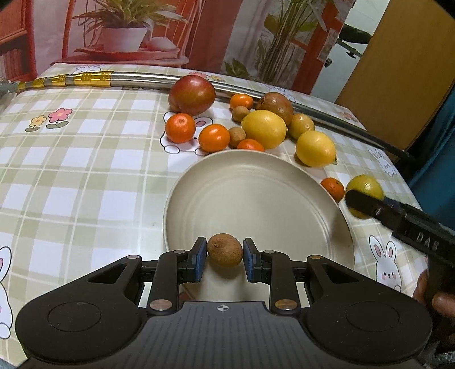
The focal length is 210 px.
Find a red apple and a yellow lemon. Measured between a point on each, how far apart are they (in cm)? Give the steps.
Red apple: at (192, 95), depth ≈ 26.5 cm
Yellow lemon: at (263, 126), depth ≈ 26.3 cm
Difference in the image plane ≈ 10.4 cm
Depth difference = 26.5 − 26.3 = 0.2 cm
Distance = √(difference in the image plane² + depth difference²) = √(10.4² + 0.2²) = 10.4 cm
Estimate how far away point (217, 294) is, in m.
0.154
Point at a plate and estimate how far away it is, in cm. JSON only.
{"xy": [242, 194], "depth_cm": 22.5}
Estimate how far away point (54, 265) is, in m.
0.129
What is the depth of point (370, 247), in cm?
23.6
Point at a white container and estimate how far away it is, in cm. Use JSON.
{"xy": [117, 40], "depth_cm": 44.9}
